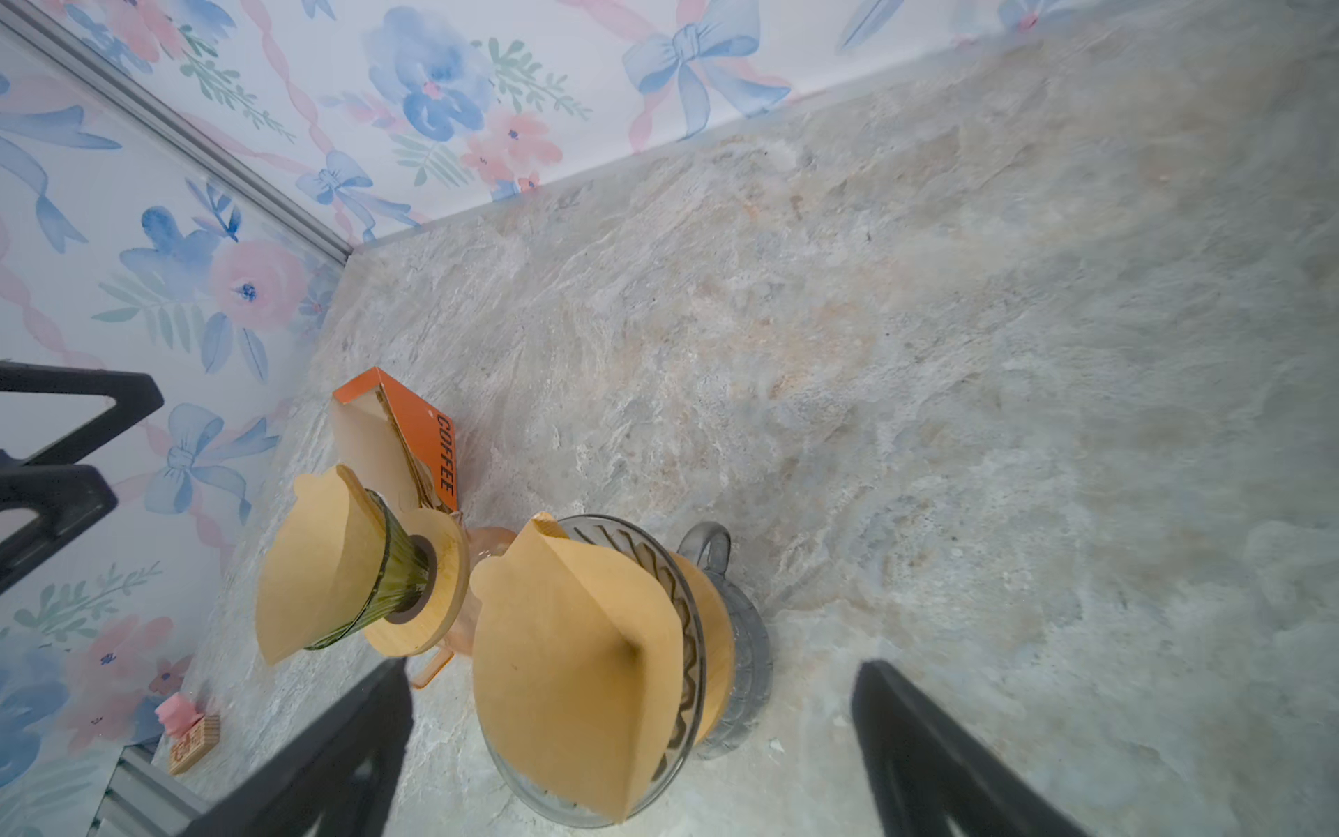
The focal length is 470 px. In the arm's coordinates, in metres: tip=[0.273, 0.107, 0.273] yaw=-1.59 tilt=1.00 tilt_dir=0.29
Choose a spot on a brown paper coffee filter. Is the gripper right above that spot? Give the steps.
Brown paper coffee filter: at (579, 640)
Going straight down, the gripper lands at: (800, 673)
Offset right in the image ≈ -0.091 m
Offset up in the image ≈ 0.015 m
Image right, in the arm's axes = (cos(yaw), sin(yaw)) = (cos(-1.59), sin(-1.59)) = (-0.019, -1.000)
Image up, in the arm's axes = (-sin(yaw), cos(yaw)) = (1.000, -0.019)
Move = offset right × image right + offset up × image up = -0.091 × (-0.019, -1.000) + 0.015 × (1.000, -0.019) = (0.017, 0.091) m
New position = tip + move = (0.273, 0.107) + (0.017, 0.091) = (0.290, 0.198) m
Distance to move = √(0.017² + 0.091²) = 0.093 m
Lined up (within 0.02 m)? 0.093 ≥ 0.02, so no
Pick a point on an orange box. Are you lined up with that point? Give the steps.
Orange box: at (425, 431)
Going straight down, the gripper lands at: (800, 673)
Offset right in the image ≈ -0.330 m
Offset up in the image ≈ 0.209 m
Image right, in the arm's axes = (cos(yaw), sin(yaw)) = (cos(-1.59), sin(-1.59)) = (-0.019, -1.000)
Image up, in the arm's axes = (-sin(yaw), cos(yaw)) = (1.000, -0.019)
Move = offset right × image right + offset up × image up = -0.330 × (-0.019, -1.000) + 0.209 × (1.000, -0.019) = (0.215, 0.326) m
New position = tip + move = (0.273, 0.107) + (0.215, 0.326) = (0.488, 0.433) m
Distance to move = √(0.215² + 0.326²) = 0.391 m
Lined up (within 0.02 m)? 0.391 ≥ 0.02, so no
